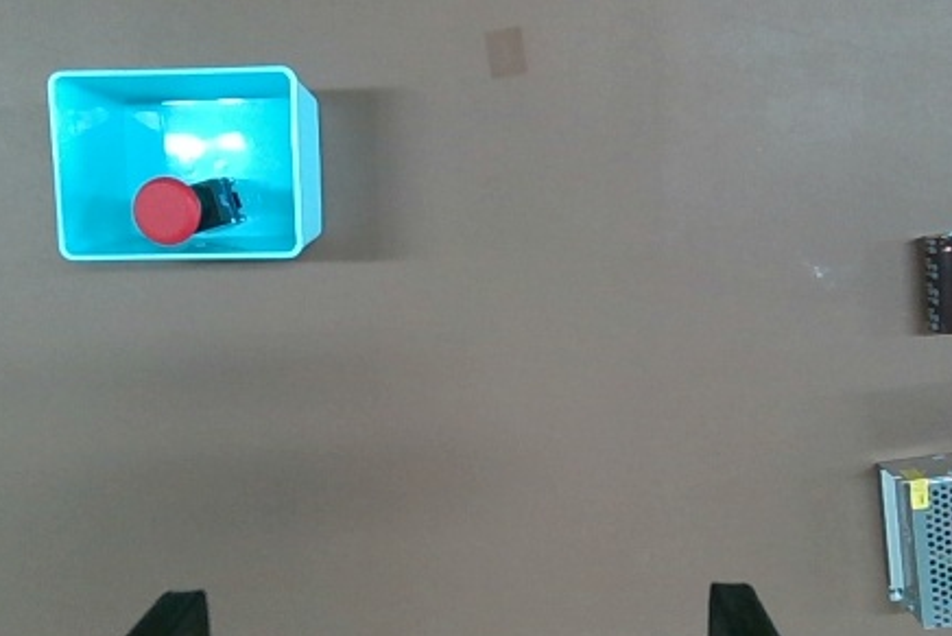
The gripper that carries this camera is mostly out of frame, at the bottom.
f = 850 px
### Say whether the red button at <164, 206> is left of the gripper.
Yes

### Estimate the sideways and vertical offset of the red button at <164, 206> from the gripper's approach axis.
18.8 centimetres left, 8.0 centimetres up

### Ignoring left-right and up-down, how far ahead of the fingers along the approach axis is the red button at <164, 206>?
31.7 centimetres

